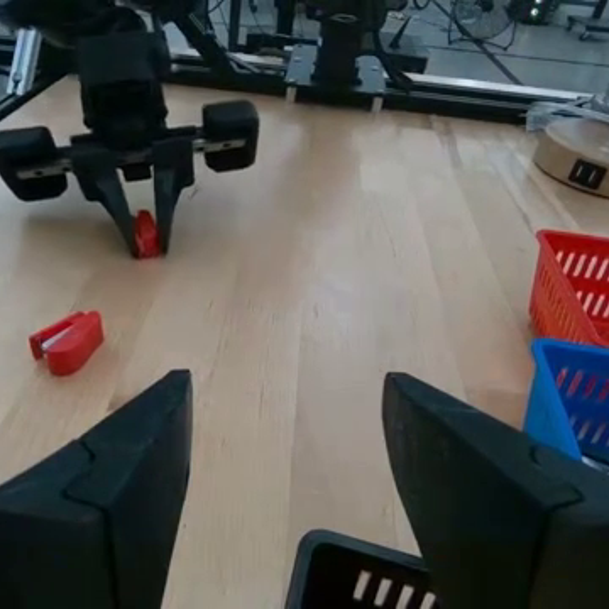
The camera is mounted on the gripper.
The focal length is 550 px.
What left-right and up-down translation of the end effector aligns it with the black basket located at (x=354, y=574), leaving depth alone in millimeters? Reply in plain English. Answer: 25 mm right and 84 mm down should do it.
how far forward must the claw go to be level with the black basket located at (x=354, y=574)
Report lengths in millimeters. Reply in plain English. Answer: 34 mm forward.
